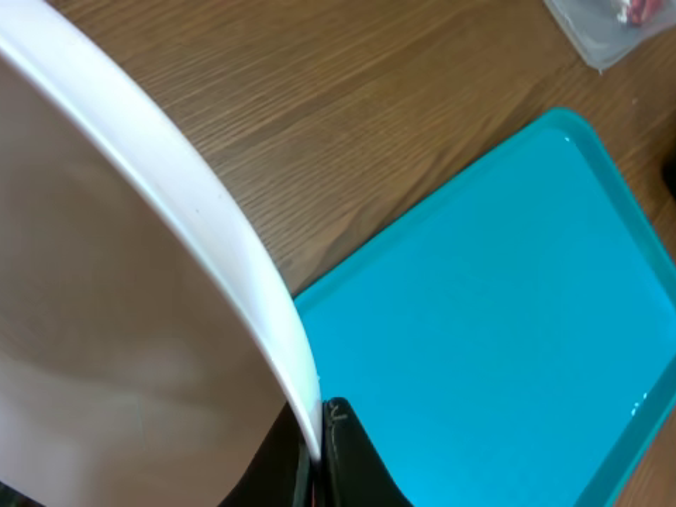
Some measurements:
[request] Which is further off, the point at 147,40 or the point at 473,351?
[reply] point at 473,351
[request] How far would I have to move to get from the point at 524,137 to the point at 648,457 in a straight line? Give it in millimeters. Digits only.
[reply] 330
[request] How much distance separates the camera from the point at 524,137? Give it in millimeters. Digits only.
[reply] 448
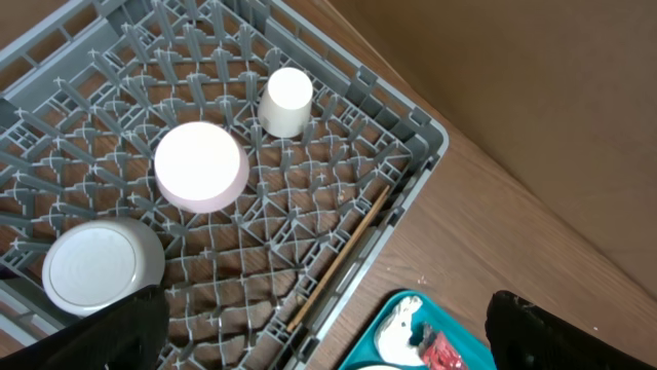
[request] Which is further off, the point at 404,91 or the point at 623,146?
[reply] point at 404,91
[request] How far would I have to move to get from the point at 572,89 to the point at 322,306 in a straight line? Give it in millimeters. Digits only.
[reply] 412
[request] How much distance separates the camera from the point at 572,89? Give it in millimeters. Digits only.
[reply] 408
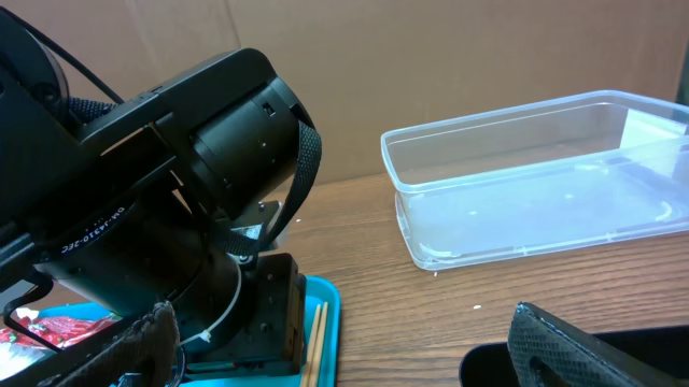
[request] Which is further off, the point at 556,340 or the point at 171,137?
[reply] point at 171,137
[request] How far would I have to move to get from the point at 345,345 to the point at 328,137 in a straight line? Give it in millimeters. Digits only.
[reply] 373
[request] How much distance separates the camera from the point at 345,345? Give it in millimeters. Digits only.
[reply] 311
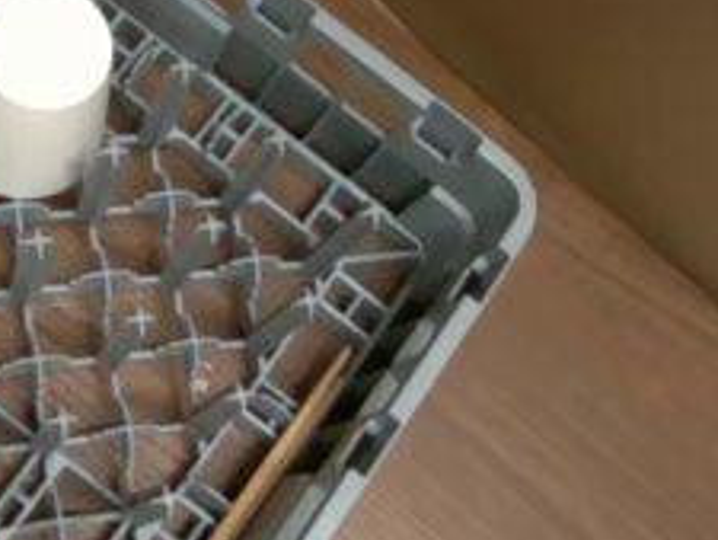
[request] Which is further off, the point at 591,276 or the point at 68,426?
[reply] point at 591,276
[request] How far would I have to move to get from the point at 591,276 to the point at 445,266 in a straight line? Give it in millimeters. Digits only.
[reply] 127
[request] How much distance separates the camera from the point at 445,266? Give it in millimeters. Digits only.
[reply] 535
